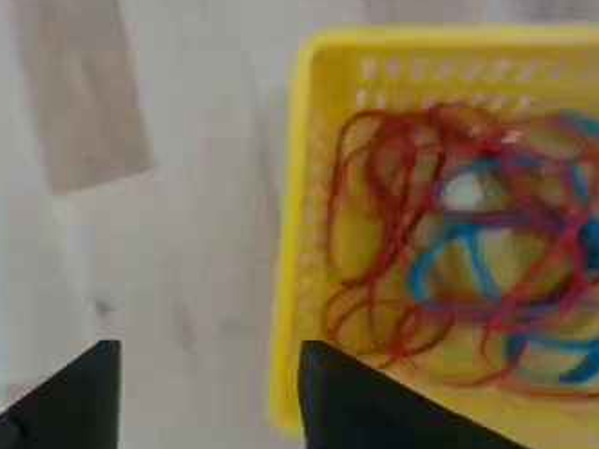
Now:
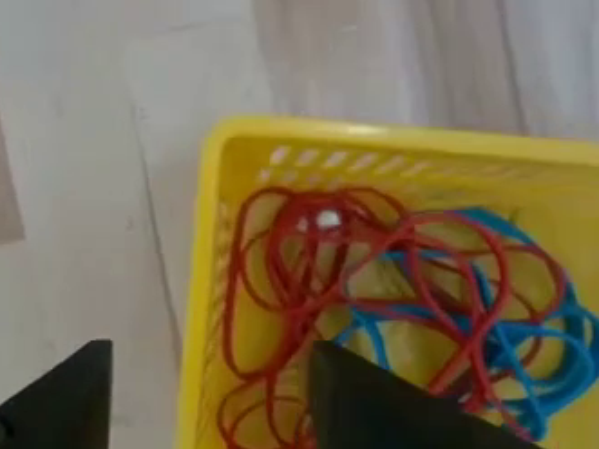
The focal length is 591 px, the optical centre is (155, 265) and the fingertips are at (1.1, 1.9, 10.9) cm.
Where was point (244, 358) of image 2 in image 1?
[347, 265]
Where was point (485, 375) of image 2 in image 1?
[585, 278]
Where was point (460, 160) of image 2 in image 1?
[548, 56]
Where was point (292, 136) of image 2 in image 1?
[374, 45]
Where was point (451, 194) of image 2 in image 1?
[544, 99]
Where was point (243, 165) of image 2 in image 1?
[334, 82]
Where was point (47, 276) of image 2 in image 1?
[174, 200]
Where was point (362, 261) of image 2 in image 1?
[457, 172]
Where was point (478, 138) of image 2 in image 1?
[566, 28]
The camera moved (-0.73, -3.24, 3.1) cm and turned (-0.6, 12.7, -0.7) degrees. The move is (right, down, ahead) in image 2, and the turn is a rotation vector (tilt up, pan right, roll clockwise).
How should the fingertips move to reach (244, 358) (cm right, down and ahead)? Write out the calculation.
In image 1: (347, 265)
Lens distortion: small
With the camera's turn undone = (347, 265) rotated by (0.6, -12.7, 0.7) degrees = (210, 260)
Disparity in y = 260 - 358 = -98 px
Pixels from centre = 260 - 265 = -5 px
Depth = (focal length · move down - pixels from centre · move ahead) / disparity = (591 · (-3.24) - (-5) · 3.1) / (-98) = (-1914.84 - (-15.5)) / (-98) = -1899.34 / (-98) = 19.4 cm
Right of the camera = (x - centre x) · depth / focal length = (244 - 155) · 19.4 / 591 = 2.9 cm
Down from the camera = (y - centre y) · depth / focal length = (358 - 265) · 19.4 / 591 = 3.1 cm
Offset = (right, down, depth) - fingertips = (2.9, 3.1, 19.4) - (1.1, 1.9, 10.9) = (1.8, 1.2, 8.5) cm
Between the fingers? no
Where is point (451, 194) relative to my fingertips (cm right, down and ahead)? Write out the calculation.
In image 1: (544, 99)
Lens distortion: small
With the camera's turn undone = (544, 99) rotated by (0.6, -12.7, 0.7) degrees = (380, 114)
Disparity in y = 114 - 194 = -80 px
Pixels from centre = 114 - 265 = -151 px
Depth = (focal length · move down - pixels from centre · move ahead) / disparity = (591 · (-3.24) - (-151) · 3.1) / (-80) = (-1914.84 - (-468.1)) / (-80) = -1446.74 / (-80) = 18.1 cm
Right of the camera = (x - centre x) · depth / focal length = (451 - 155) · 18.1 / 591 = 9.1 cm
Down from the camera = (y - centre y) · depth / focal length = (194 - 265) · 18.1 / 591 = -2.2 cm
Offset = (right, down, depth) - fingertips = (9.1, -2.2, 18.1) - (1.1, 1.9, 10.9) = (8.0, -4.1, 7.2) cm
Between the fingers? no
